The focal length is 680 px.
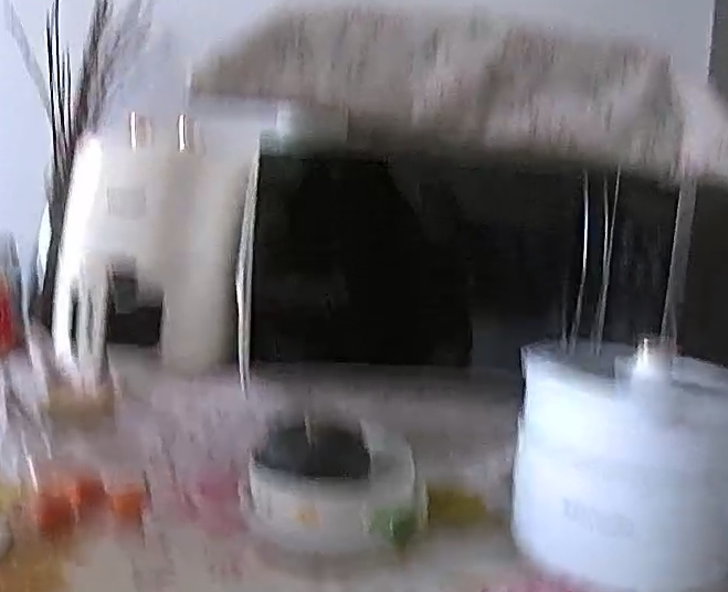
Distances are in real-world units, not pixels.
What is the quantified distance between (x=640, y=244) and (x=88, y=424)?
594 mm

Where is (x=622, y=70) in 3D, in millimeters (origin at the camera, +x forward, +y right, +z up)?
(675, 259, 257)

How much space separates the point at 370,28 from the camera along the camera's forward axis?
0.672m

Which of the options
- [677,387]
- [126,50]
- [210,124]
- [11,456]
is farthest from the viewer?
[126,50]

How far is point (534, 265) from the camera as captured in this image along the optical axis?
715mm

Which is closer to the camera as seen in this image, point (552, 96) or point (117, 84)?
point (552, 96)

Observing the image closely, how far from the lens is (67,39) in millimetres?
937

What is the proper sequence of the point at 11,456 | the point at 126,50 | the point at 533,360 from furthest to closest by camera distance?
the point at 126,50, the point at 11,456, the point at 533,360

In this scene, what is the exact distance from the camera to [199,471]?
2.454 ft

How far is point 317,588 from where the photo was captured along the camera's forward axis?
1.719 ft

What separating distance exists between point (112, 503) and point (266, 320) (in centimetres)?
24.6

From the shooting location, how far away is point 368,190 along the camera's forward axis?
705 millimetres

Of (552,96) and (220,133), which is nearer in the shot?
(552,96)

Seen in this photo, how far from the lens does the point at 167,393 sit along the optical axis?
768 millimetres

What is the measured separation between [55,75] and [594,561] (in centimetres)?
97.2

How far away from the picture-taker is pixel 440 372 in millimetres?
733

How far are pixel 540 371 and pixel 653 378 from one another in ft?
0.346

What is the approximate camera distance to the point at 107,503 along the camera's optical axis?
652 mm

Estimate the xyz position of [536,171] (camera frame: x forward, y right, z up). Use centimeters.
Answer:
(70.2, 17.5, 13.6)

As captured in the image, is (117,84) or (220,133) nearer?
(220,133)

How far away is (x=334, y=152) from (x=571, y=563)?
46.2 centimetres

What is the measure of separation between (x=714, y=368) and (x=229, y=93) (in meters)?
0.749

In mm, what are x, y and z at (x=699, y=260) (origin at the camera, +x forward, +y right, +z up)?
(976, 514, 74)
